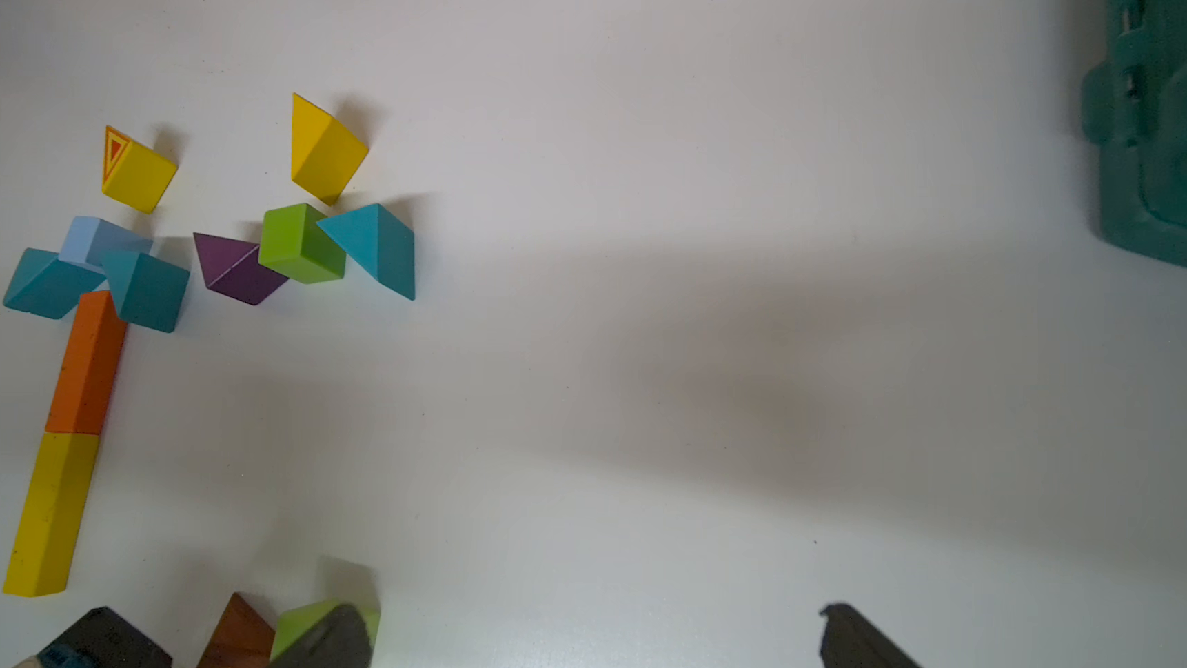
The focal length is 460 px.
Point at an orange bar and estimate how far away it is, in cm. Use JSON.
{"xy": [80, 400], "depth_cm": 29.4}
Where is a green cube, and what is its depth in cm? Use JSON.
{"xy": [301, 254], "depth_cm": 24.8}
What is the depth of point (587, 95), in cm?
25.3
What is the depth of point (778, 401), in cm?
19.6
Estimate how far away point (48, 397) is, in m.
0.321
